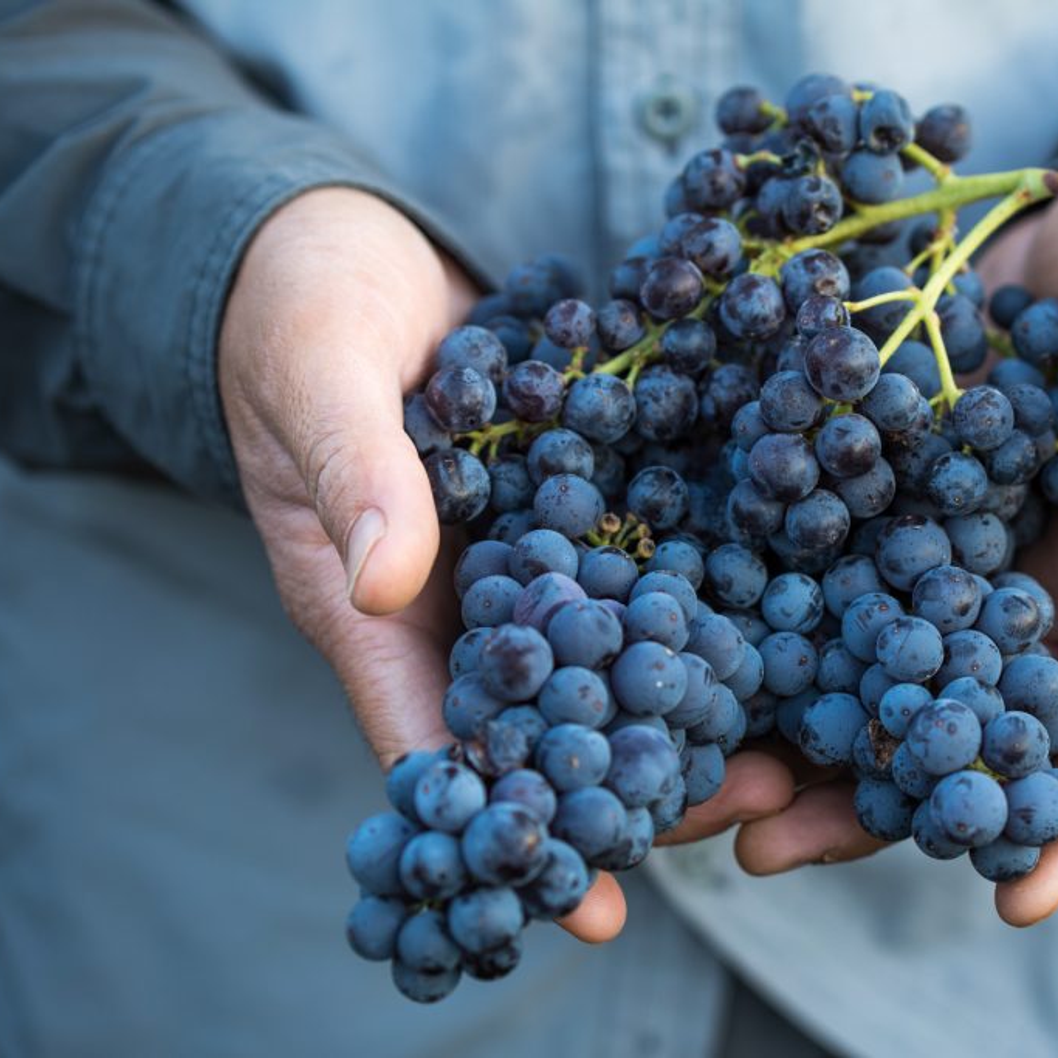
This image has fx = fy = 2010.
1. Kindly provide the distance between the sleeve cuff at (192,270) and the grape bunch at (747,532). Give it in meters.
0.151
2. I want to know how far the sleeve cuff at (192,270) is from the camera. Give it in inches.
18.6
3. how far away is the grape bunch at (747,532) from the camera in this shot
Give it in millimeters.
426
